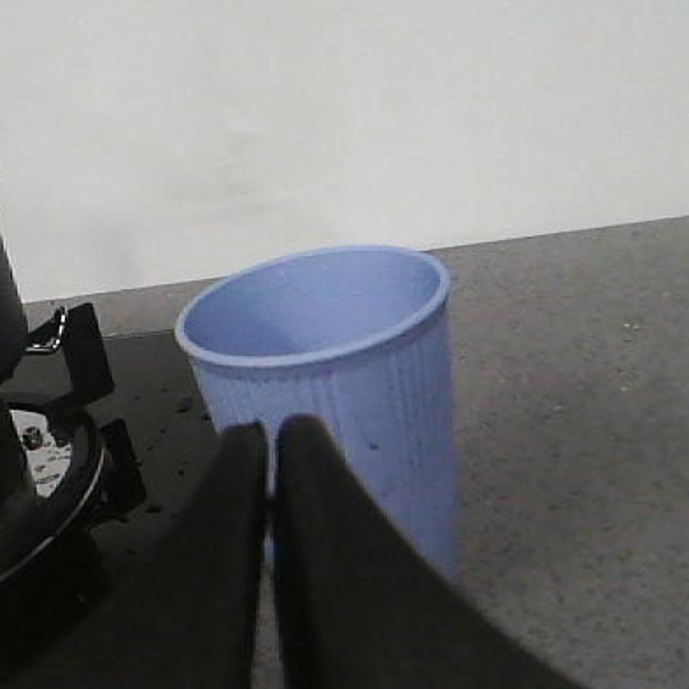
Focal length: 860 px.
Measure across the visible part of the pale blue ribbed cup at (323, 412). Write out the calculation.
Actual size: about 7.0 cm
Edge pixels: (211, 416), (453, 409)
Size in the image = sqrt((453 - 211)^2 + (416 - 409)^2) = 242 px
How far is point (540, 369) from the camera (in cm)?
40.0
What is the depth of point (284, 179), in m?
0.60
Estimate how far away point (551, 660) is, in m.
0.24
